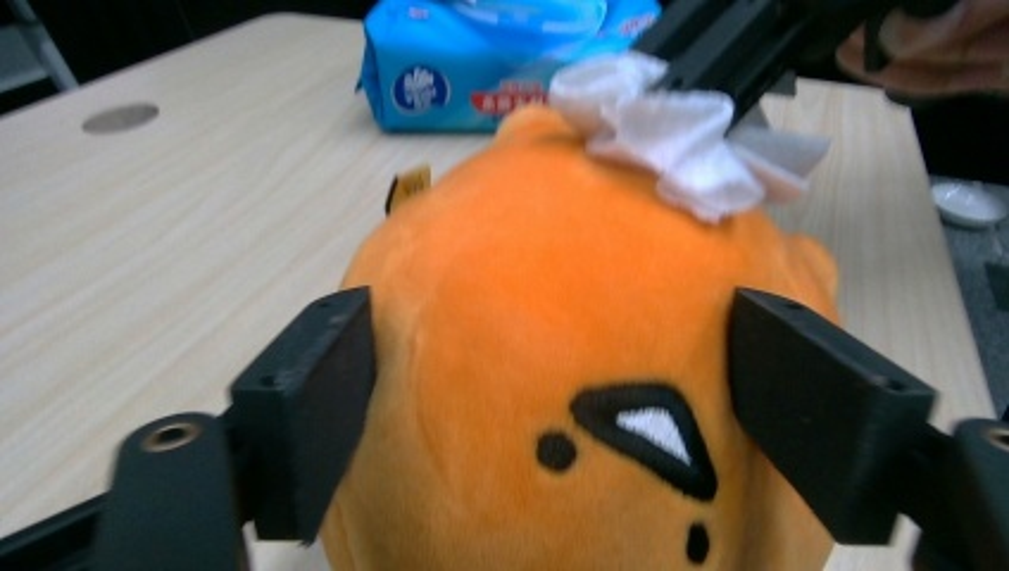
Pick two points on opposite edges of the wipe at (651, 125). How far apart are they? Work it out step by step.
True span ≈ 6.5 cm
Edge pixels: (553, 78), (798, 196)
Span in the image = √((798 - 553)² + (196 - 78)²) = 272 px
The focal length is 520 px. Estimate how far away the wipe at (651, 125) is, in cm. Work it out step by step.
Distance from the camera = focal length · true span / span in the image = 520 · 6.5 / 272 = 12.4 cm
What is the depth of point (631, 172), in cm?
11.7
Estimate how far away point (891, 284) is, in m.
0.229
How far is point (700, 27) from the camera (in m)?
0.136
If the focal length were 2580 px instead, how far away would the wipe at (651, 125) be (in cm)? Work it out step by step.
Distance from the camera = focal length · true span / span in the image = 2580 · 6.5 / 272 = 61.7 cm
